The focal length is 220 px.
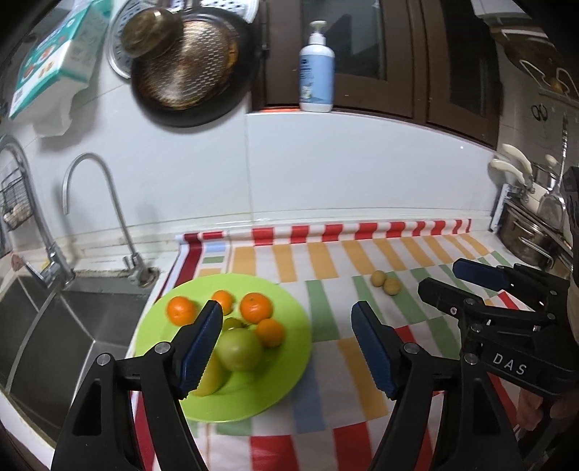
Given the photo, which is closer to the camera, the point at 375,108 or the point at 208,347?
the point at 208,347

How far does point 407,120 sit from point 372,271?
357 mm

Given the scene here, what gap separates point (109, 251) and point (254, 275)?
14.59 inches

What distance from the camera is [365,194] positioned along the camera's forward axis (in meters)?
0.42

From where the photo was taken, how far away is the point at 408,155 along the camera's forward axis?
378mm

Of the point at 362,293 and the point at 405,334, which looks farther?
the point at 362,293

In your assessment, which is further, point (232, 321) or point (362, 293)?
point (362, 293)

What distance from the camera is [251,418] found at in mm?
168

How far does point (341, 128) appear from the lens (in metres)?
0.34

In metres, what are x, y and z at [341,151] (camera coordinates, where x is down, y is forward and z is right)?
(-0.171, 0.370, 0.098)

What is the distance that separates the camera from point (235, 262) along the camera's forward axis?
38.8cm

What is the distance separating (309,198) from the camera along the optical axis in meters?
0.41

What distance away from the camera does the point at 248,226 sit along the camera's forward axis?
0.41 meters

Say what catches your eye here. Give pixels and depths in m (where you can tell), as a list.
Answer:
- dark pan (195, 65): 0.224 m
- yellow-green fruit (214, 377): 0.178 m
- pump bottle (316, 69): 0.286 m
- large green apple (240, 349): 0.196 m
- sink (54, 326)
- green plate (290, 362): 0.213 m

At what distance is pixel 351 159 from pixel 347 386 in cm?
36.4

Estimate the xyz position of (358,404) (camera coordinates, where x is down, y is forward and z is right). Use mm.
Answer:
(162, 179, 73)

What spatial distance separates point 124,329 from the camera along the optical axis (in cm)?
27.0

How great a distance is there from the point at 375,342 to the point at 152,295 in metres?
0.36
